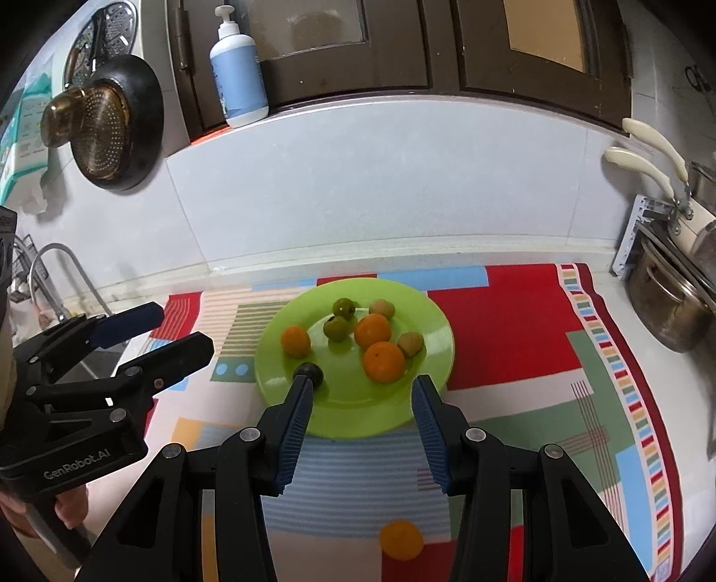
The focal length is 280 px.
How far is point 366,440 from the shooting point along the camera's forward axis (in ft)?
0.761

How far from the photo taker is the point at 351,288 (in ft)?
1.195

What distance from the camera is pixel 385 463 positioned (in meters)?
0.213

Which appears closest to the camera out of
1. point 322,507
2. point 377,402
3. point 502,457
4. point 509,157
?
point 502,457

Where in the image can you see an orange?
(402, 540)

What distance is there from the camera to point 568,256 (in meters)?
0.344

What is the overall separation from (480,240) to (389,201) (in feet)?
0.465

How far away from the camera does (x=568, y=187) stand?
28.5 centimetres

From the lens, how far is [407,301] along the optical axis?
1.100ft

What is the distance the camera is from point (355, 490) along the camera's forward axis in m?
0.197

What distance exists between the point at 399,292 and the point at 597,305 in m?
0.308

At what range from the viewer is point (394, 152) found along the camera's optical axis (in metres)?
0.285

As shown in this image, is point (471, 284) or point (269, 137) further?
point (471, 284)

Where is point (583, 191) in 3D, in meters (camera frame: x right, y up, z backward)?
(0.329, 0.173, -0.284)

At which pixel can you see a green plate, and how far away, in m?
[402,405], 0.239 m

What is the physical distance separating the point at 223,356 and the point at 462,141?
40.1 centimetres

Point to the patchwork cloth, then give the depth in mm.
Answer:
(515, 354), 275 mm

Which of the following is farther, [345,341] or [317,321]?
[317,321]

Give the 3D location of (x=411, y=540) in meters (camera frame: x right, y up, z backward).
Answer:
(0.035, -0.165, -0.142)

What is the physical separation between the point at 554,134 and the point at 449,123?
5.94 inches
